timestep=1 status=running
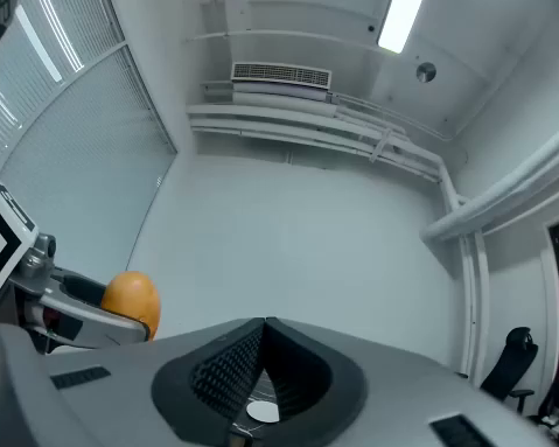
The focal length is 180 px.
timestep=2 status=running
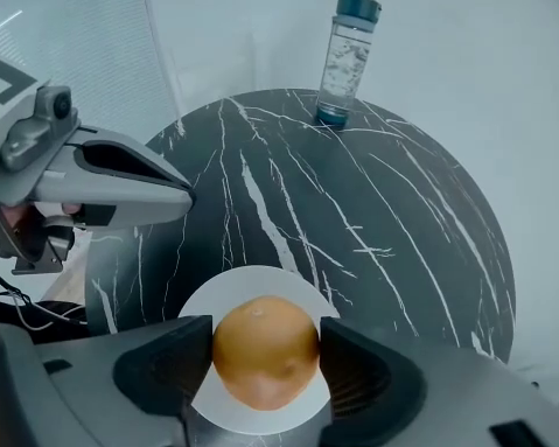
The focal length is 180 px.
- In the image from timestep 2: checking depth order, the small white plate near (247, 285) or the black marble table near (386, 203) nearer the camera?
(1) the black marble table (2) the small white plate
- (2) the small white plate
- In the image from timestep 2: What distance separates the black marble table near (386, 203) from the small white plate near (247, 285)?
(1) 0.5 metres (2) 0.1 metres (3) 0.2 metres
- (3) 0.2 metres
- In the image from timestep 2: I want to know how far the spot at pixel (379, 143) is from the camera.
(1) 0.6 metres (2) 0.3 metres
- (2) 0.3 metres
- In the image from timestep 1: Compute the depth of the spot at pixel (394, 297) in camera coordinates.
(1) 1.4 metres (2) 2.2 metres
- (1) 1.4 metres
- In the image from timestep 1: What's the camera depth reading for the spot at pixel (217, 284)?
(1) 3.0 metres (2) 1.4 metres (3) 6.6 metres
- (2) 1.4 metres
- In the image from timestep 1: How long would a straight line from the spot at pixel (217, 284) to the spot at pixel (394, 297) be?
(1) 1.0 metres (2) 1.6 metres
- (2) 1.6 metres
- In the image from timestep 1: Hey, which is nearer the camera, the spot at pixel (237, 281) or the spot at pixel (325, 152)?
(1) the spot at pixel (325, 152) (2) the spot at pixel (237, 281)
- (2) the spot at pixel (237, 281)
